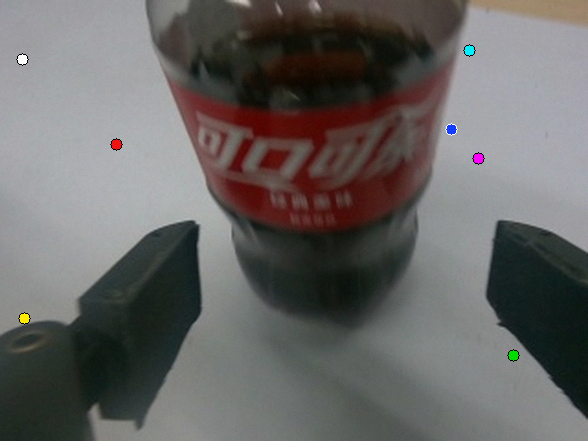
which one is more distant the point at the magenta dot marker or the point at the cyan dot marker the point at the cyan dot marker
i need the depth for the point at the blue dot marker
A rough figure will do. approximately 20 centimetres
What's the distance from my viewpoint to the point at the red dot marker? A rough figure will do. approximately 22 centimetres
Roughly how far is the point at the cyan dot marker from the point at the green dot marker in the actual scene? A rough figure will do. approximately 19 centimetres
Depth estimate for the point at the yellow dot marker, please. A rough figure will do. approximately 16 centimetres
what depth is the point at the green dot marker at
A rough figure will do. approximately 13 centimetres
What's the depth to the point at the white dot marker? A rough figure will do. approximately 29 centimetres
